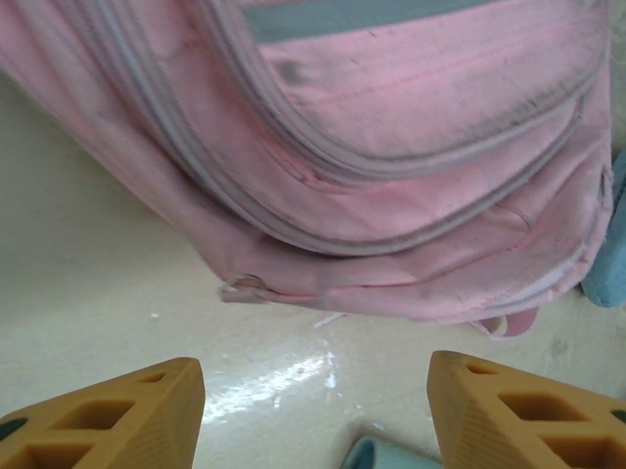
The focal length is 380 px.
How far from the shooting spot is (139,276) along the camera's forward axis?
149 mm

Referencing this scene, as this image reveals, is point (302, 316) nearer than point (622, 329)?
Yes

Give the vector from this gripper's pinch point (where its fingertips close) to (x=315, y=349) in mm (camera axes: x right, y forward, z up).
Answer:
(1, 96, -22)

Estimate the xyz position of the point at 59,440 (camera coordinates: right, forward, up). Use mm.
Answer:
(-39, 60, -32)

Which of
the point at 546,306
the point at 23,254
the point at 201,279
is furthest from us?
the point at 546,306

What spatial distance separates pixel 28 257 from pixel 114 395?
8.7 centimetres

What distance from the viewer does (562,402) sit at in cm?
6.8

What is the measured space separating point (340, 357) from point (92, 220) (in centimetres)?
13.1

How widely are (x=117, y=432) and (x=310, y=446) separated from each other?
0.491ft

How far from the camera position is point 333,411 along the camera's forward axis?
7.67 inches

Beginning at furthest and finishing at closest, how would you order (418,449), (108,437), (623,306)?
1. (623,306)
2. (418,449)
3. (108,437)

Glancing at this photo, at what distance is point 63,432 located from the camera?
0.061 meters

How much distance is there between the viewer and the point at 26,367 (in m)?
0.132

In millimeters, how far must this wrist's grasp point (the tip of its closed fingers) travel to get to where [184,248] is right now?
88

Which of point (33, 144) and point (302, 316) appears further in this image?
point (302, 316)

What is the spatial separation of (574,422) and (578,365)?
32.3cm

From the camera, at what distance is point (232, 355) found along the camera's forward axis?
168mm

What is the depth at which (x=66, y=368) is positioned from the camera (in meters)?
0.137

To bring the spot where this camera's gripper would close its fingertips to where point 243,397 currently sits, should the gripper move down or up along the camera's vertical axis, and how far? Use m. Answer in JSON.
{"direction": "down", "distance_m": 0.038}

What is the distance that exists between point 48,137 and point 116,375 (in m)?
0.091

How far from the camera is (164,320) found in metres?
0.154

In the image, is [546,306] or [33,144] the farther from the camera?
[546,306]

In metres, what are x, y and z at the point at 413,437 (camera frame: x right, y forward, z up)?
(0.060, 0.223, -0.119)

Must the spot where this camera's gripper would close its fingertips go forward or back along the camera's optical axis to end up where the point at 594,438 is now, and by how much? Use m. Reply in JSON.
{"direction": "back", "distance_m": 0.034}

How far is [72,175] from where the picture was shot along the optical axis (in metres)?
0.137

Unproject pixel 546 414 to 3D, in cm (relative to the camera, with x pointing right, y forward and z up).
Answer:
(4.4, 7.1, -3.4)

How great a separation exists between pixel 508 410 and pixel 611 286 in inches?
11.47
